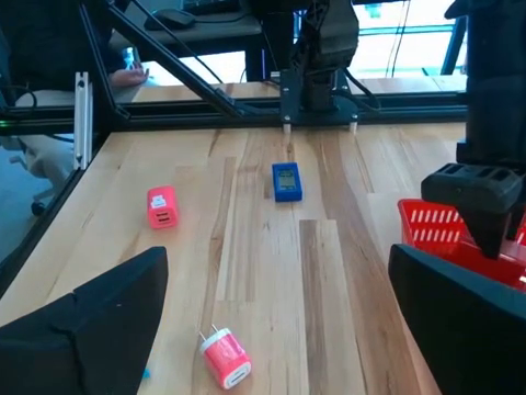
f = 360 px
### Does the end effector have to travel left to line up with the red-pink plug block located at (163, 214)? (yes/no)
Yes.

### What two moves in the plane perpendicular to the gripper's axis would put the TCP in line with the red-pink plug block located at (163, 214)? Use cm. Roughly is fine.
Left 12 cm and down 11 cm.

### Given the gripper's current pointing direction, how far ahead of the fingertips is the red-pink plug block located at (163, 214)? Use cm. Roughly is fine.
30 cm.

